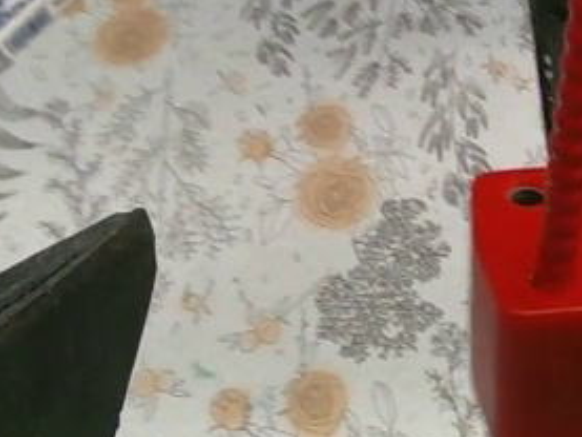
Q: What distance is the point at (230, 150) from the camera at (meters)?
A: It's roughly 0.490 m from the lens.
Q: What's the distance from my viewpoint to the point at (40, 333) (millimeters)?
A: It's roughly 113 mm from the lens.
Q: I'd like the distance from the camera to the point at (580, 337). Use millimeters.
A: It's roughly 110 mm from the lens.
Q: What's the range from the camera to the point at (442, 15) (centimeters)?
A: 50.0 cm from the camera.
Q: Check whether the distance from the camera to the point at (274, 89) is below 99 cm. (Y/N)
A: Y
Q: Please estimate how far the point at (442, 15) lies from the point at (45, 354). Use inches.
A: Estimated: 16.7 in.
